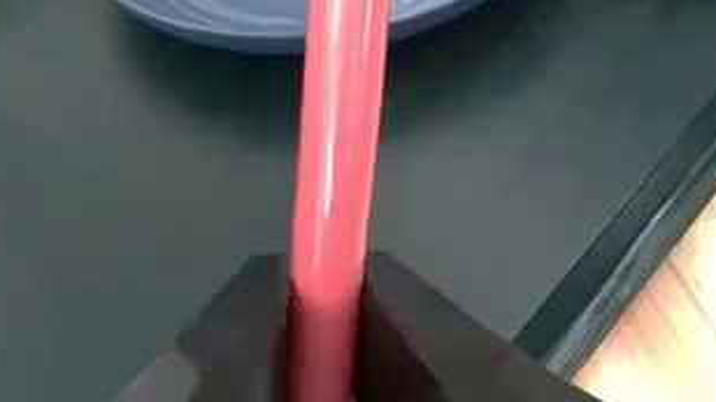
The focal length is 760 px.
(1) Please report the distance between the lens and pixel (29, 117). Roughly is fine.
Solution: That's 0.32 meters.
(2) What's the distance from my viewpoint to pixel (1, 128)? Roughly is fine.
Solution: It's about 0.31 meters away.
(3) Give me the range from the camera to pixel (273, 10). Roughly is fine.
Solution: Roughly 0.34 meters from the viewpoint.
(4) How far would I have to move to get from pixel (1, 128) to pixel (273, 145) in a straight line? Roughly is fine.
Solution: Estimated: 0.13 meters.
